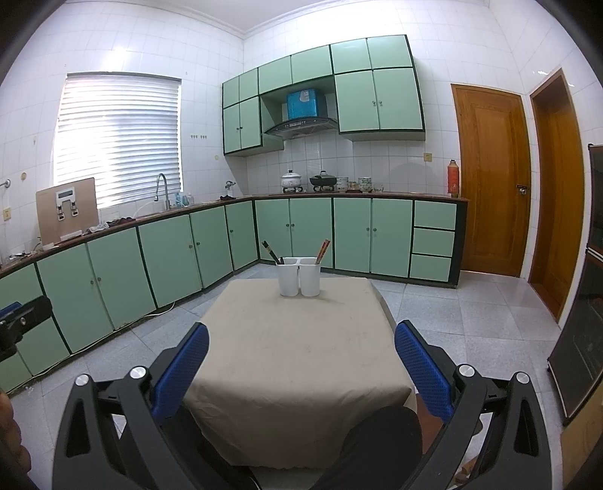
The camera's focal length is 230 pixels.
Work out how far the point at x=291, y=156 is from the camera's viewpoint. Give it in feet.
9.0 feet

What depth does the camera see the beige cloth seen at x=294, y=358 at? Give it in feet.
1.7 feet

